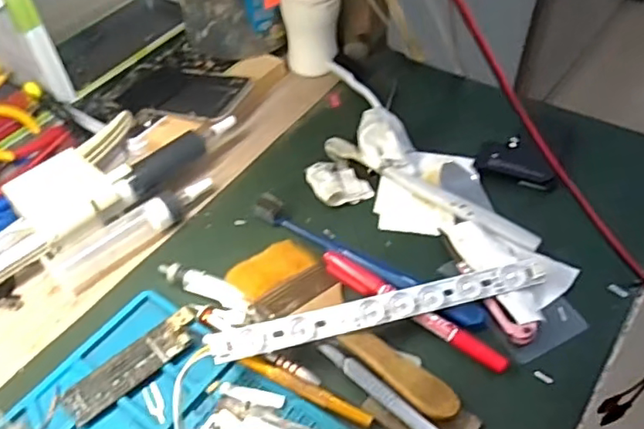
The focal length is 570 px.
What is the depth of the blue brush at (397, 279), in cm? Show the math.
Opposite edges: (256, 202), (485, 324)
Real span across the line of sight ≈ 18.4 cm
Apparent span = √((485 - 256)² + (324 - 202)²) = 259 px
Distance = focal length × real span / apparent span = 570 × 18.4 / 259 = 40.5 cm
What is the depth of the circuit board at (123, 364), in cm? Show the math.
Opposite edges: (66, 412), (196, 314)
Real span across the line of sight ≈ 10.4 cm
Apparent span = √((196 - 66)² + (412 - 314)²) = 163 px
Distance = focal length × real span / apparent span = 570 × 10.4 / 163 = 36.4 cm
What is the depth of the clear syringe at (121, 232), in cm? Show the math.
Opposite edges: (49, 276), (215, 187)
Real span across the line of sight ≈ 14.4 cm
Apparent span = √((215 - 49)² + (276 - 187)²) = 188 px
Distance = focal length × real span / apparent span = 570 × 14.4 / 188 = 43.7 cm
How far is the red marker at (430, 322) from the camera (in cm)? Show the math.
Opposite edges: (322, 256), (508, 368)
Real span across the line of sight ≈ 14.2 cm
Apparent span = √((508 - 322)² + (368 - 256)²) = 217 px
Distance = focal length × real span / apparent span = 570 × 14.2 / 217 = 37.3 cm
